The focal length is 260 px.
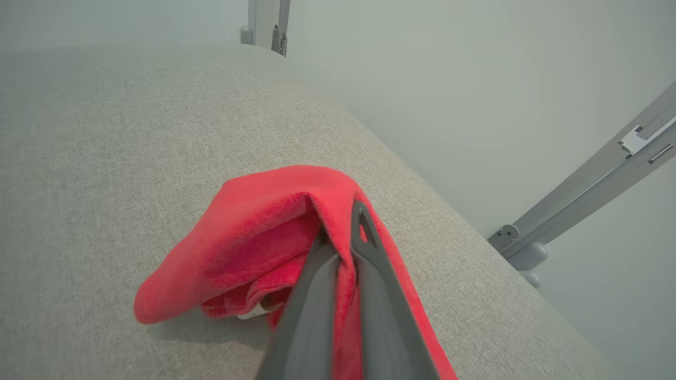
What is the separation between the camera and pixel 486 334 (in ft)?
0.718

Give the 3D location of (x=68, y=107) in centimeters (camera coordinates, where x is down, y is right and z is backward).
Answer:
(-9.0, -29.6, -27.4)

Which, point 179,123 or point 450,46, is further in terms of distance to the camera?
point 450,46

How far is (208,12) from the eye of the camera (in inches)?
31.49

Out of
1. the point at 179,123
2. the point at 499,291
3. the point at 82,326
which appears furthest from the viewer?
the point at 179,123

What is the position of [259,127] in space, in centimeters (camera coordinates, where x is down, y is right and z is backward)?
(-7.6, -9.6, -32.1)

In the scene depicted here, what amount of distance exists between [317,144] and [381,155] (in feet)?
0.330

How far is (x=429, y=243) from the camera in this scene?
272 millimetres

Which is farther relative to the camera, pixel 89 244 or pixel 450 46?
pixel 450 46

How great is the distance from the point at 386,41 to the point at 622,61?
17.95 inches

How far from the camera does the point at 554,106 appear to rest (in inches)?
17.15

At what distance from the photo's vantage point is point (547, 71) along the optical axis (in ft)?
1.408

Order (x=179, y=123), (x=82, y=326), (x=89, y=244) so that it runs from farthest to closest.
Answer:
(x=179, y=123), (x=89, y=244), (x=82, y=326)

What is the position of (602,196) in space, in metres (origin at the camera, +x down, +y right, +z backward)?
(0.012, 0.454, -0.427)

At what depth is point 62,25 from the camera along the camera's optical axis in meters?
0.604

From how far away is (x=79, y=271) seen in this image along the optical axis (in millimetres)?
173

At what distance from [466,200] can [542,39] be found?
34.1 centimetres

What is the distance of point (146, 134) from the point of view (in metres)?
0.269

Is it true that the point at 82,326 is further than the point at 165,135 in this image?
No

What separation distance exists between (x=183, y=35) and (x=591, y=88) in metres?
1.012

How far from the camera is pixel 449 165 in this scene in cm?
62.2

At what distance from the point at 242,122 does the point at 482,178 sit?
0.507 metres

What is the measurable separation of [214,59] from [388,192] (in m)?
0.363
